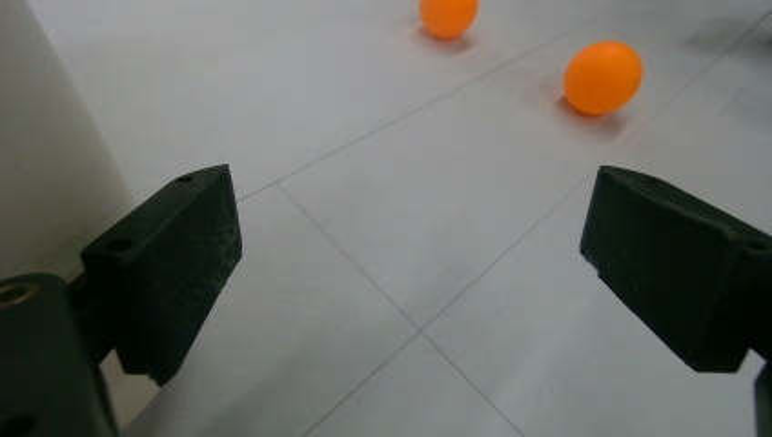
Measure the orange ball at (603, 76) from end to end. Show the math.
Actual size ≈ 3.8 cm
Endpoints: (603, 42), (603, 113)
Size in the image = 113 - 42 = 71 px
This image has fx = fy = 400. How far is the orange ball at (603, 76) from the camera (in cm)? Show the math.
Distance from the camera = focal length × actual size / size in the image = 400 × 3.8 / 71 = 21.4 cm
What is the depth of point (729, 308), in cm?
6.3
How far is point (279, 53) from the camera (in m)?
0.246
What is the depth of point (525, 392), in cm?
13.2
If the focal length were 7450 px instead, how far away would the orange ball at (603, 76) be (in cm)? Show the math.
Distance from the camera = focal length × actual size / size in the image = 7450 × 3.8 / 71 = 398.7 cm
